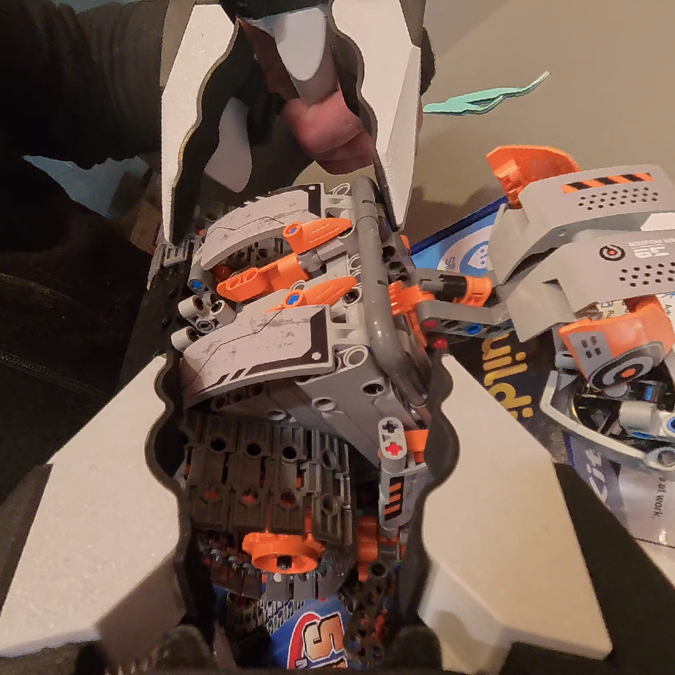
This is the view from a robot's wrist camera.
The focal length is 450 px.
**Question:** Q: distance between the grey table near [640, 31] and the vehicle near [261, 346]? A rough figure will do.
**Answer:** 36cm

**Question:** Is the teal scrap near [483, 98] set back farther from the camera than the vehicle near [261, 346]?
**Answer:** yes

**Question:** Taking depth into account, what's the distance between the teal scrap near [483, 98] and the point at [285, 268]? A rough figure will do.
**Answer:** 34cm

